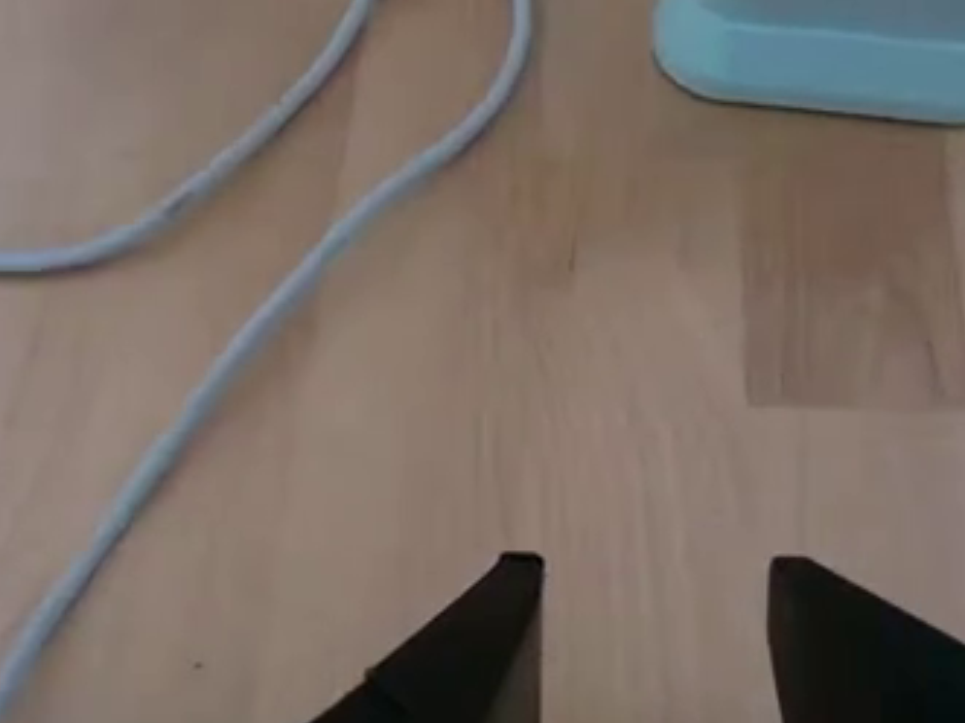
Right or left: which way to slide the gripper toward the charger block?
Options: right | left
right

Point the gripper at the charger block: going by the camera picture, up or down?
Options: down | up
up

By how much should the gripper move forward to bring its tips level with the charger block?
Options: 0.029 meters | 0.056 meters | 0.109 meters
0.109 meters

